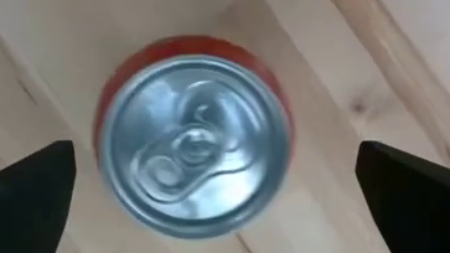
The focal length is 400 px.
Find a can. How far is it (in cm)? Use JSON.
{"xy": [195, 120], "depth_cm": 11.5}
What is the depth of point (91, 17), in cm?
23.0
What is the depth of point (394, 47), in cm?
23.3
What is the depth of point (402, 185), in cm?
8.9
